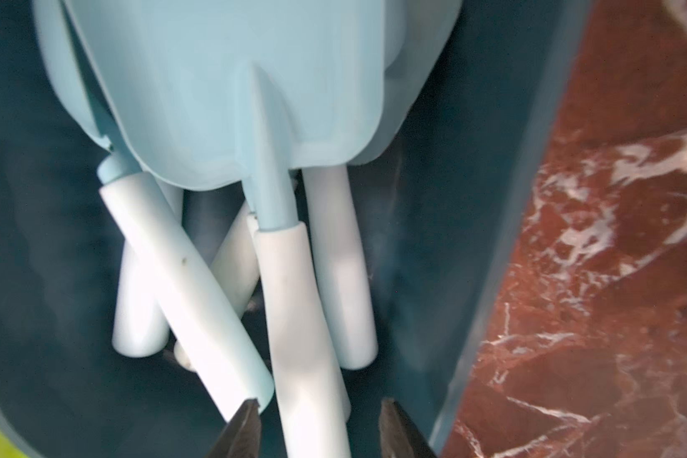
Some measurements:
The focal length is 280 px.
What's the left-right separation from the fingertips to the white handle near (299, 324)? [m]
Left 0.008 m.
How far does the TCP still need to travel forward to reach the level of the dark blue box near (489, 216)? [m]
0.010 m.
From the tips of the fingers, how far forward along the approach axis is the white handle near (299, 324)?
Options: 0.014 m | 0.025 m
0.014 m
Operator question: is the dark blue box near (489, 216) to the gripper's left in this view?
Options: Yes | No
No
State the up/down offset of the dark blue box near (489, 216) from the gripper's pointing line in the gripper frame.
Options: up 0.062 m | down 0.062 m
up 0.062 m
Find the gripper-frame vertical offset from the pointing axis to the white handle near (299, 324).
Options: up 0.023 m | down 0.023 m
up 0.023 m
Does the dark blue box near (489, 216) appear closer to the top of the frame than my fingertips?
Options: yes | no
yes
